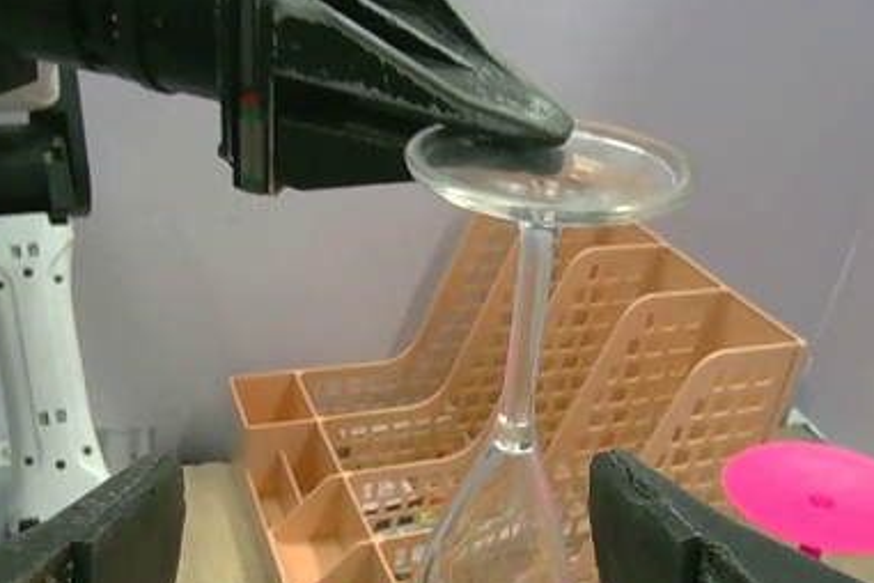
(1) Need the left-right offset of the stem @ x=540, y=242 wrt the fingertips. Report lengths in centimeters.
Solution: 3.6 right
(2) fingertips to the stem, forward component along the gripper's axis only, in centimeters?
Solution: 7.5
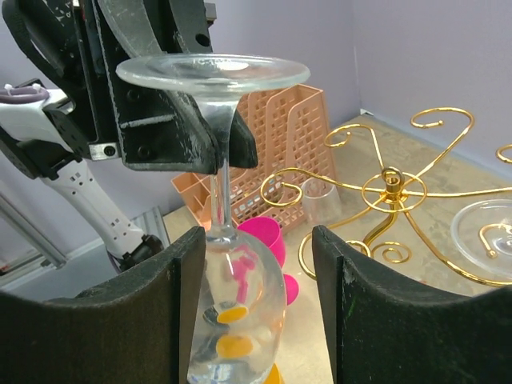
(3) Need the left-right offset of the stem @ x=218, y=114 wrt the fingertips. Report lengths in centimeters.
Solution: 1.6 left
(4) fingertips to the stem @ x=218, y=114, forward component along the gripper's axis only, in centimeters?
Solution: 2.0
